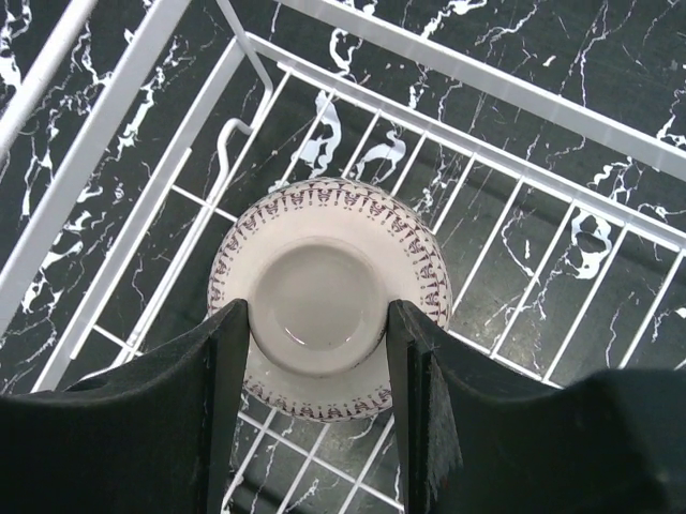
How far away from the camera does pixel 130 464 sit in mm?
61

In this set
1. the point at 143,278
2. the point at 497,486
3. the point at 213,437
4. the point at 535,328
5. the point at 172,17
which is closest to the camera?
the point at 497,486

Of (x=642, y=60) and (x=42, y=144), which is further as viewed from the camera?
(x=42, y=144)

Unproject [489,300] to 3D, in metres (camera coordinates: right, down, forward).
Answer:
(0.084, 0.023, 0.243)

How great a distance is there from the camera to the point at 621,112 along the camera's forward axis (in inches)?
9.58

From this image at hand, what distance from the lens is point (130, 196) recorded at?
268 mm

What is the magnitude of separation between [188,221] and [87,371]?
114 mm

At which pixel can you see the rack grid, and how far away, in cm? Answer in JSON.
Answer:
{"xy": [450, 129], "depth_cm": 19.5}

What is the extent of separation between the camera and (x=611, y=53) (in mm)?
246

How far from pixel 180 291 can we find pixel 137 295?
0.028 m

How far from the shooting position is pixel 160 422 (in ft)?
0.233

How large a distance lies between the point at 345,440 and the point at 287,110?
20.3cm

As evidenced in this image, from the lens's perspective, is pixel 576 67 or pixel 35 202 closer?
pixel 576 67

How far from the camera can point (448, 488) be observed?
81 mm

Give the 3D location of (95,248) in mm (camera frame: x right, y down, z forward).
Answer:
(-159, -8, 268)

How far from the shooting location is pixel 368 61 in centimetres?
26.0

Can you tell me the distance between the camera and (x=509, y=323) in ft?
0.783

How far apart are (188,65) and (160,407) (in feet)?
0.853
